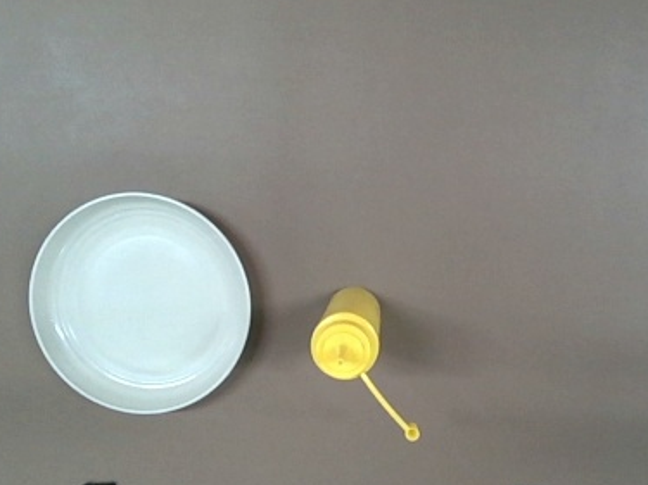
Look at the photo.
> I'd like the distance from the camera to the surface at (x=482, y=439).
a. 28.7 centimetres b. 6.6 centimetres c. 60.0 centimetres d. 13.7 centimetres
c
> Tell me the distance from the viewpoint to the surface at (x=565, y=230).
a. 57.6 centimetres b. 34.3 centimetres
a
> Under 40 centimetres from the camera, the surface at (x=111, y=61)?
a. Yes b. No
b
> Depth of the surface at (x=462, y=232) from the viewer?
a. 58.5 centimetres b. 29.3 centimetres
a
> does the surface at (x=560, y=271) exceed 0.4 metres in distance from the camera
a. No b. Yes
b
